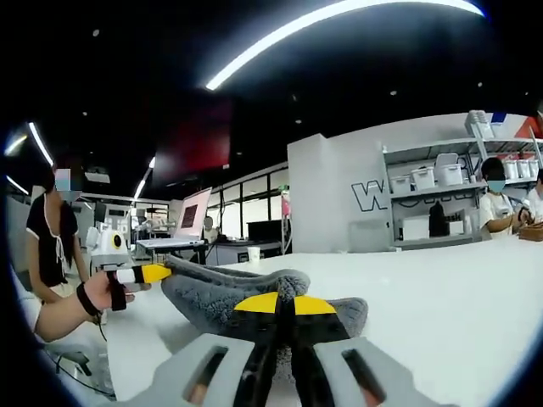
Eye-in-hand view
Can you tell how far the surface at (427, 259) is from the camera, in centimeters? around 56.0 cm
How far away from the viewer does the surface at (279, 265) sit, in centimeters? around 83.6 cm
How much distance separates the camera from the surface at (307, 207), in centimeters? around 287.1 cm
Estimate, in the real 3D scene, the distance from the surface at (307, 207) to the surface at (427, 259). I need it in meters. around 2.337 m
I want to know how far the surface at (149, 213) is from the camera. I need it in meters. around 4.778 m
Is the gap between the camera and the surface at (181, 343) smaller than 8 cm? nope
